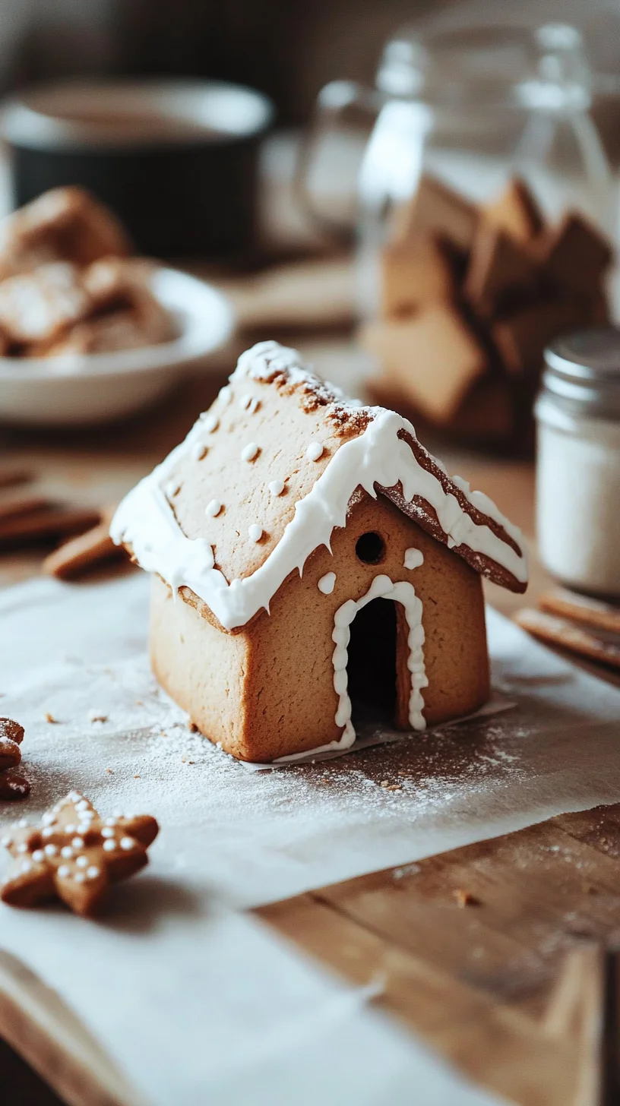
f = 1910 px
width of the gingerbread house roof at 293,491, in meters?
0.106 metres.
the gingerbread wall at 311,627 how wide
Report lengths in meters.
0.077 metres.
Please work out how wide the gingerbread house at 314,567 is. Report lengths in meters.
0.105 metres.
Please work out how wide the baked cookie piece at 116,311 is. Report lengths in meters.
0.042 metres.
